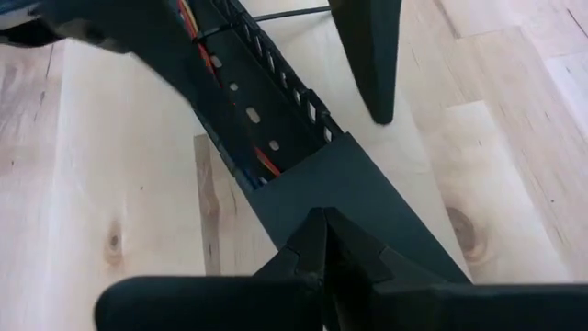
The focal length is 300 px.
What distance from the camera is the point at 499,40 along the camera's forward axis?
178 millimetres

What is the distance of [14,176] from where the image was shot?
0.584 ft

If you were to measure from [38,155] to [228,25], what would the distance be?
143mm

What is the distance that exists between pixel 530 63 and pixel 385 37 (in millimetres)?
128

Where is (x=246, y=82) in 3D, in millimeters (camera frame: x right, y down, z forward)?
(-27, -45, 157)

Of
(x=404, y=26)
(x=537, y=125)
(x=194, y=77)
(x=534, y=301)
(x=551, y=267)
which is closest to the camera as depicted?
(x=534, y=301)

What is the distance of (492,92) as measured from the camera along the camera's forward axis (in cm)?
16.7

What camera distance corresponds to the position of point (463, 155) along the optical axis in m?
0.157

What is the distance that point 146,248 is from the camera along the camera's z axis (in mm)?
157

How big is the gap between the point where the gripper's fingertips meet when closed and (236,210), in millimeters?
67

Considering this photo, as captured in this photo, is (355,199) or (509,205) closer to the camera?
(355,199)

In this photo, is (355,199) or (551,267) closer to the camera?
(355,199)

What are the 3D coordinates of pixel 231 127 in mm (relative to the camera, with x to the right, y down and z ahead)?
(-22, -14, 103)

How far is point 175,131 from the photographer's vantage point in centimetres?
17.8

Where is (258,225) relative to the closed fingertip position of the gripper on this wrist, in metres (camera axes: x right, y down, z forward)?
(-0.031, 0.013, 0.047)

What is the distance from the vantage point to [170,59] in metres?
0.088

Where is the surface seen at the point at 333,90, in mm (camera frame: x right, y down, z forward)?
(22, -45, 177)

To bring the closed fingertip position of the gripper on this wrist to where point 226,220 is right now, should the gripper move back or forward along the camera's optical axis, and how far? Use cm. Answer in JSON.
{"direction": "forward", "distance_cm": 4.9}

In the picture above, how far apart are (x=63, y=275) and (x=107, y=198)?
45 millimetres

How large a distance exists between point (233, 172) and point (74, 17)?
65mm

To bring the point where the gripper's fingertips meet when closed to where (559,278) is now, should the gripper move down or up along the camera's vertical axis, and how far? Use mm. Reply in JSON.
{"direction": "down", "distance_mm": 33}

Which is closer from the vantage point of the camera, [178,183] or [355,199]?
[355,199]

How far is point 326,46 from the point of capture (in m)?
0.188

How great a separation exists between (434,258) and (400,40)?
14.2 cm

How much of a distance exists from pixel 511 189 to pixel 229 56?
16.5 centimetres

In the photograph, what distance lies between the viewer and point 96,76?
7.73 inches

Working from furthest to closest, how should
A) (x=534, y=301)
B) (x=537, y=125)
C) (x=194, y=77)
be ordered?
(x=537, y=125), (x=194, y=77), (x=534, y=301)
